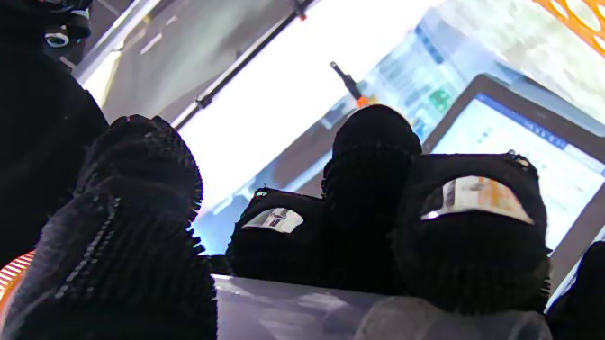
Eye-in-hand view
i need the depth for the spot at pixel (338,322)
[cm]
approx. 8.5 cm
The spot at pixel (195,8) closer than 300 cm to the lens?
yes
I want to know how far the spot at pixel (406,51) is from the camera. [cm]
approx. 116.5 cm
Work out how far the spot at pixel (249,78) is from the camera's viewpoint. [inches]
approx. 65.7 in
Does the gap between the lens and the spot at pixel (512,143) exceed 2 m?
no
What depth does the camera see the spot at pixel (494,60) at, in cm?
approx. 97.9 cm
